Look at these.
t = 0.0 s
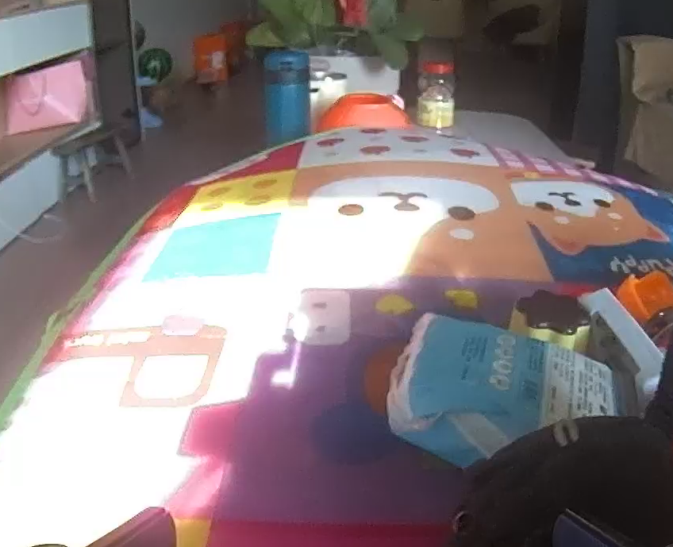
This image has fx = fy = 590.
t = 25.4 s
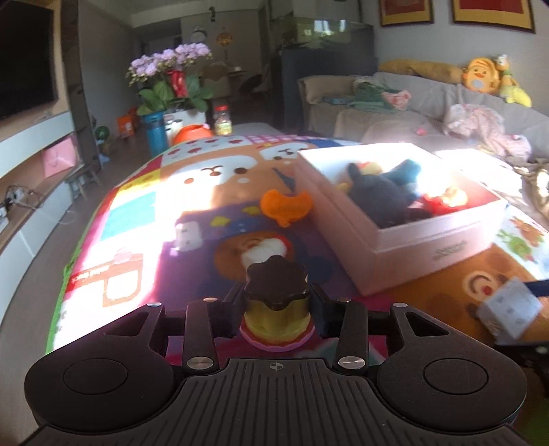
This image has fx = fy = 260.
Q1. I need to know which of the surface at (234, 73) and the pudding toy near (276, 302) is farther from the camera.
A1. the surface at (234, 73)

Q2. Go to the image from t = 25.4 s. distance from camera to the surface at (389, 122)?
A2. 115.3 centimeters

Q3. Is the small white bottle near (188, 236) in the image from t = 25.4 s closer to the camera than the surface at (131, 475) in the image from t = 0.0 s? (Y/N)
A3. N

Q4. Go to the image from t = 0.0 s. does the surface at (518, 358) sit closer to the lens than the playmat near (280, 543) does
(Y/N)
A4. N

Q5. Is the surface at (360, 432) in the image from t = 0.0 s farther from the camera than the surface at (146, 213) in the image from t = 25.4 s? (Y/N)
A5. N

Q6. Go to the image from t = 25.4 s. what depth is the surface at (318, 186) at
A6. 27.1 centimeters

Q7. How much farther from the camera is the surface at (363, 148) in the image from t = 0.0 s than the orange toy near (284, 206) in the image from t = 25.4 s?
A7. 30.8 centimeters

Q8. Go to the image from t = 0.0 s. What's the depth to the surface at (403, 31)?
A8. 118.8 centimeters

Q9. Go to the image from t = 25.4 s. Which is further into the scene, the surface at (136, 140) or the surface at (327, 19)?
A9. the surface at (136, 140)

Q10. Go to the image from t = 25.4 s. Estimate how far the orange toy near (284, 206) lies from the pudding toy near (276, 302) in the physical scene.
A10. 19.3 centimeters

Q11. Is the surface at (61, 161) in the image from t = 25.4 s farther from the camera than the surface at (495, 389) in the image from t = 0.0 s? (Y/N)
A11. Y

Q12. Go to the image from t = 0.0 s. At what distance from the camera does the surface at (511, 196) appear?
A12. 50.2 centimeters

